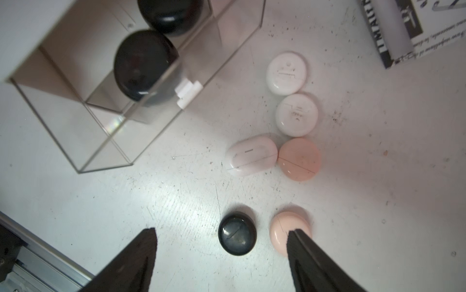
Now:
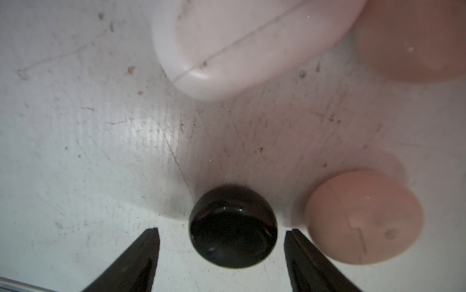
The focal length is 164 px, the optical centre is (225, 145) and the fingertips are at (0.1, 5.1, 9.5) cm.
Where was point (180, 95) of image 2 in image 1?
[226, 173]
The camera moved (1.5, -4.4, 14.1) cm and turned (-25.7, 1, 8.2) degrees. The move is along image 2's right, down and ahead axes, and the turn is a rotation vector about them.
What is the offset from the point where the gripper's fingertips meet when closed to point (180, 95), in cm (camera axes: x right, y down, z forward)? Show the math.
Same point in image 1: (226, 173)
Lens distortion: small
With the camera's turn undone = (226, 173) rotated by (25.7, -1, -8.2) degrees = (222, 98)
Parallax in x = 222 - 180 = 42 px
Pixels from centre = 222 - 225 = -3 px
Depth = (focal length * move right - pixels from centre * move ahead) / parallax = (164 * 1.5 - (-3) * 14.1) / 42 = (246 - (-42.3)) / 42 = 288.3 / 42 = 6.9 cm
Right of the camera = (x - centre x) * depth / focal length = (180 - 225) * 6.9 / 164 = -1.9 cm
Down from the camera = (y - centre y) * depth / focal length = (95 - 145) * 6.9 / 164 = -2.1 cm
Offset = (right, down, depth) - fingertips = (-1.9, -2.1, 6.9) - (0.1, 5.1, 9.5) = (-2.0, -7.2, -2.6) cm
If I closed now, would that point be between the fingertips? no
